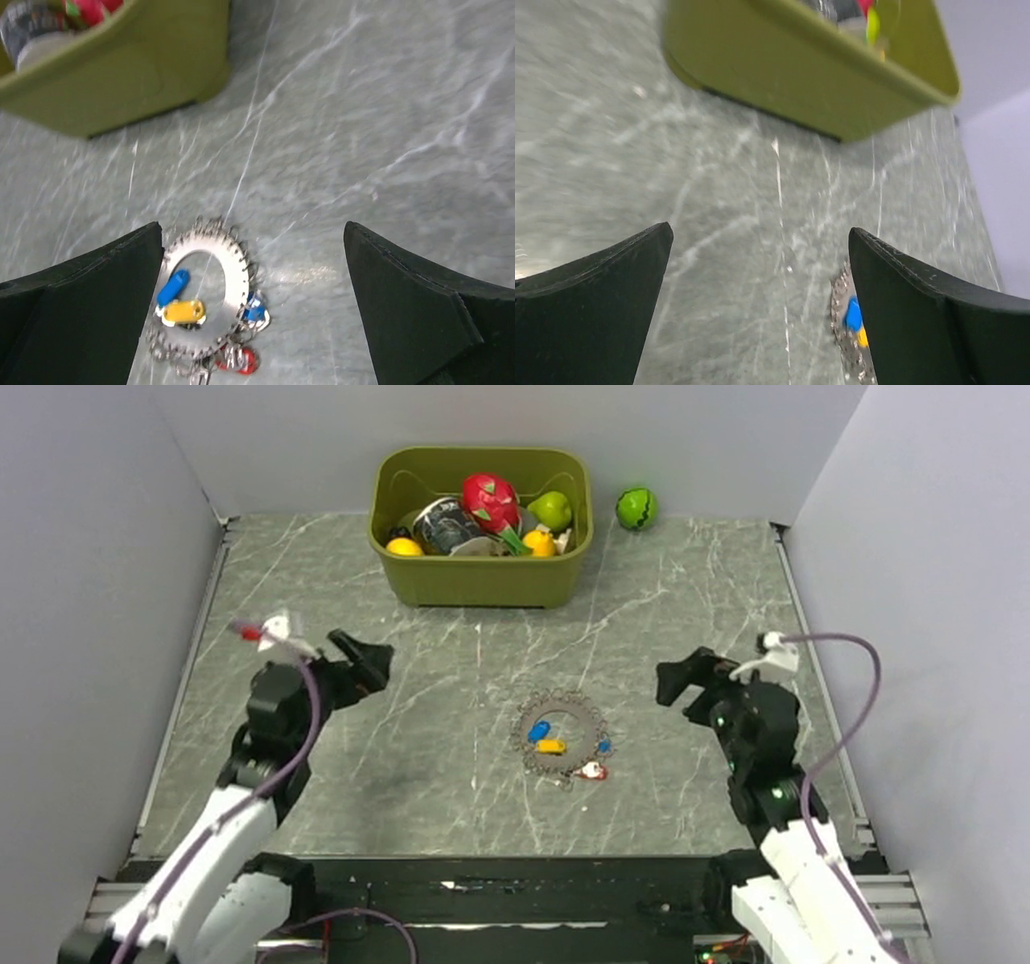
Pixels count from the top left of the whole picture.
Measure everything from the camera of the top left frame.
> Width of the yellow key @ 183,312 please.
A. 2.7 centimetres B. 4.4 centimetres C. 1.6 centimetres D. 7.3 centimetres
A.
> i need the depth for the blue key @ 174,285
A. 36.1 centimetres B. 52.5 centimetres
A.
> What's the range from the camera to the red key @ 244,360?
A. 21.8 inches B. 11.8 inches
B.
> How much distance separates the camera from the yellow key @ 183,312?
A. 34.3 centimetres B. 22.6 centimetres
A.
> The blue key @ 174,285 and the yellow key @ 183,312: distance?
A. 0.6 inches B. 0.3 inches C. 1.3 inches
C.
